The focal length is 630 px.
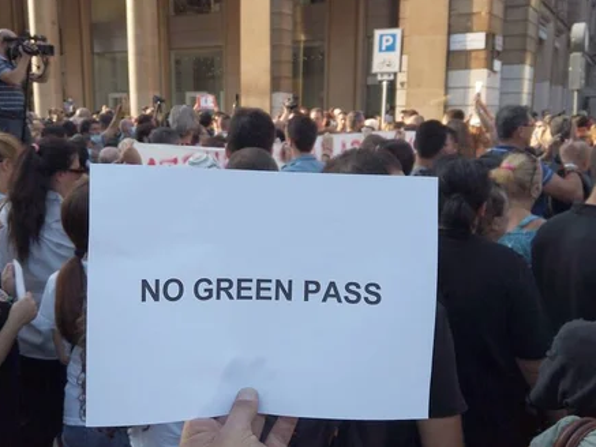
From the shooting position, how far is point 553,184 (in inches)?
180

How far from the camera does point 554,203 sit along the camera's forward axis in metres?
4.86

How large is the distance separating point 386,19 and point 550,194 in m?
18.0

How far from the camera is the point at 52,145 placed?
3.47 m

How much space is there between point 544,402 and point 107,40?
85.4 feet

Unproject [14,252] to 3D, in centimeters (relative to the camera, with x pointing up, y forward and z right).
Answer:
(-15, 322, -148)

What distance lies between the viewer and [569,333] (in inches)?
74.0

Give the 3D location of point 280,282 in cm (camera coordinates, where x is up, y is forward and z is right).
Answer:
(-12, 125, -4)

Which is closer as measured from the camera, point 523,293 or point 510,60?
point 523,293

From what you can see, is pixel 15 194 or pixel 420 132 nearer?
pixel 15 194

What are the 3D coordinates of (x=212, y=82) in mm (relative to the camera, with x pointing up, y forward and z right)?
(5440, 24096, -3317)

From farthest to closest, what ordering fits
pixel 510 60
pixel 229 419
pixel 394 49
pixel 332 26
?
pixel 332 26, pixel 510 60, pixel 394 49, pixel 229 419

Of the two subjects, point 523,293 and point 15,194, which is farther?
point 15,194

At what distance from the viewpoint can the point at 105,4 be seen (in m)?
25.1

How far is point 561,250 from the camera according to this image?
2871 millimetres

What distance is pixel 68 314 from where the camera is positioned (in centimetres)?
239

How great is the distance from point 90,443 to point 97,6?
84.8 feet

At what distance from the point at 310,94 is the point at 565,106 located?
15.3 metres

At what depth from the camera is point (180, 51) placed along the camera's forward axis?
24.4 meters

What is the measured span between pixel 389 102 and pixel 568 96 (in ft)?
51.4

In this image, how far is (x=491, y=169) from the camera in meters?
3.73

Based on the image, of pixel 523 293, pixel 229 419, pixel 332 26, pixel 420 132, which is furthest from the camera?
pixel 332 26

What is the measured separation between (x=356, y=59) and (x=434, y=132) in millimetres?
17529
